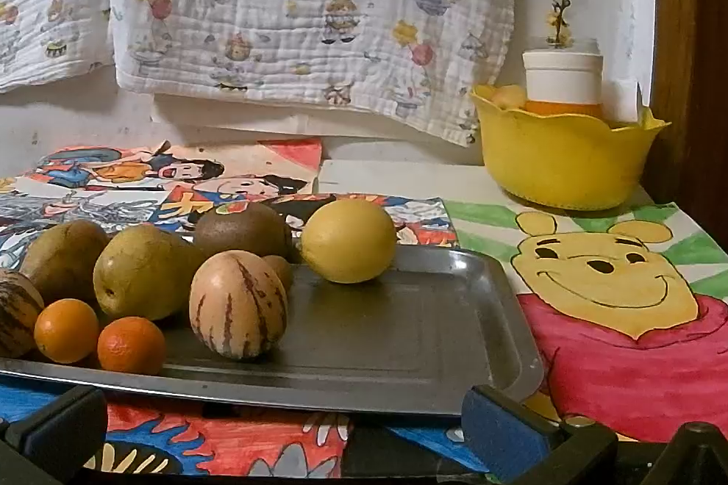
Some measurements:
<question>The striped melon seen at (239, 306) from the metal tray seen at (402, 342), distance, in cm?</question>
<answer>8.9</answer>
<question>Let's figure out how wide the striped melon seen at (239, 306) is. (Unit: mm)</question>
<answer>48</answer>
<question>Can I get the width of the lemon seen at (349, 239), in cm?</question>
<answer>5.9</answer>
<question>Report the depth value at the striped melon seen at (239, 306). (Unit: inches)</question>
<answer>10.1</answer>
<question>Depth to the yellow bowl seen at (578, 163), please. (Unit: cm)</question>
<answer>43.4</answer>
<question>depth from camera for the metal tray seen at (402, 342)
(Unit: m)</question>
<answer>0.282</answer>
